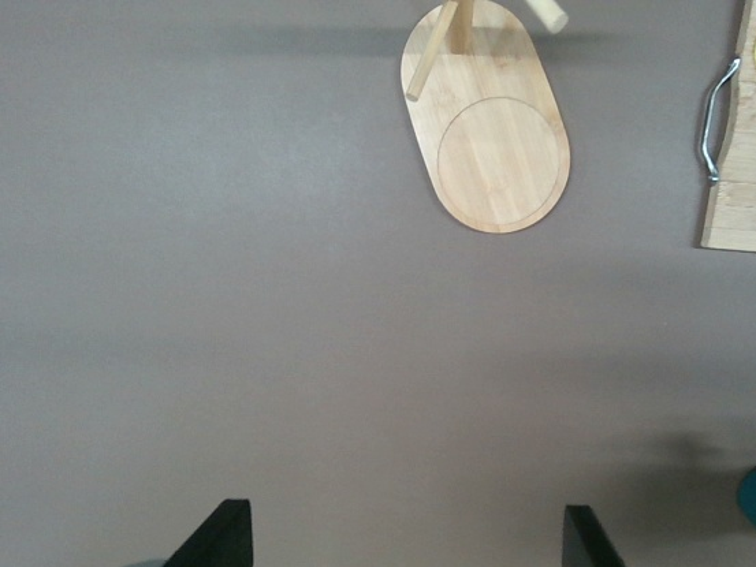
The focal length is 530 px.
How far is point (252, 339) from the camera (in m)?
0.571
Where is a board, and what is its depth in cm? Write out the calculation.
Pixel: (484, 116)
Edges: (462, 55), (524, 227)
Size in the image = √((524 - 462)² + (227 - 55)²) = 183 px
True size ≈ 17.2 cm
Depth = focal length × true size / size in the image = 530 × 17.2 / 183 = 49.8 cm
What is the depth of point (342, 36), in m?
0.501
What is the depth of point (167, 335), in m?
0.572
